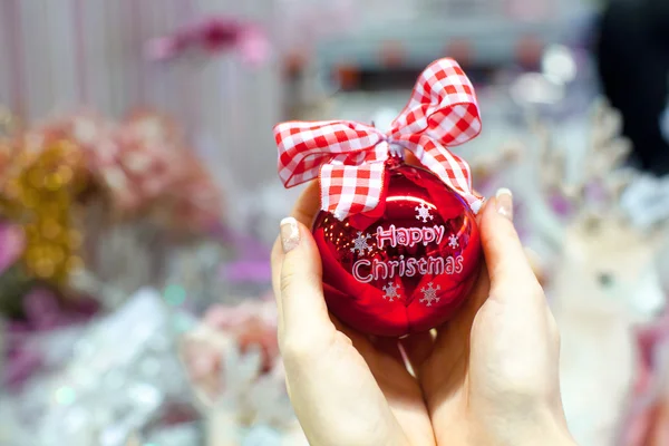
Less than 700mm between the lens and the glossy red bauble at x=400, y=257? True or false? True.
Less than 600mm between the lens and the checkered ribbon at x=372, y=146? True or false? True.
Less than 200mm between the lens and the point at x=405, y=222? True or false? False.
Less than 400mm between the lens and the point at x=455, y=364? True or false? False.
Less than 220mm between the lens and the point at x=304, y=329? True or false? False.
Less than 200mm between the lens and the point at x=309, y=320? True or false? False.
